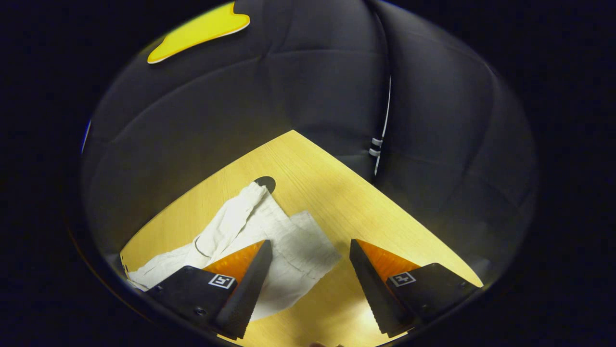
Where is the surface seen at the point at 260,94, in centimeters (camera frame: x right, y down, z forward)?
(-9.4, -18.2, 24.9)

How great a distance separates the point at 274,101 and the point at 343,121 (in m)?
0.186

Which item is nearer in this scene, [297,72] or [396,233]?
[396,233]

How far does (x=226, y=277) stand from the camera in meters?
0.068

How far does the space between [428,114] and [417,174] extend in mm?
186

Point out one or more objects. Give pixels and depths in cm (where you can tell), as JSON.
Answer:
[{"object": "trousers", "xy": [250, 212]}, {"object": "table", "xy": [327, 193], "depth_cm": 22.6}]

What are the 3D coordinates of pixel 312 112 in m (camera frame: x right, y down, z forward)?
(0.009, -0.178, 0.342)

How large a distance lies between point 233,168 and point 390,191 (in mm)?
454

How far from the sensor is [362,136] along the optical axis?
0.415 meters

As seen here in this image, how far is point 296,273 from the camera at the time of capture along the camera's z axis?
5.69 inches

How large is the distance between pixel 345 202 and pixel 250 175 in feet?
0.620

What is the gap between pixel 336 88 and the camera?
29.7cm

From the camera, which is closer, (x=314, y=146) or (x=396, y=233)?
(x=396, y=233)

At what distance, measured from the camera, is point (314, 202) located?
219 mm

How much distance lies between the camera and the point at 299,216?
0.204 m

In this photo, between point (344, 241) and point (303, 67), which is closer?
point (344, 241)

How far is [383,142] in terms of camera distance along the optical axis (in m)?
0.396

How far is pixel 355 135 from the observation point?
0.411 metres
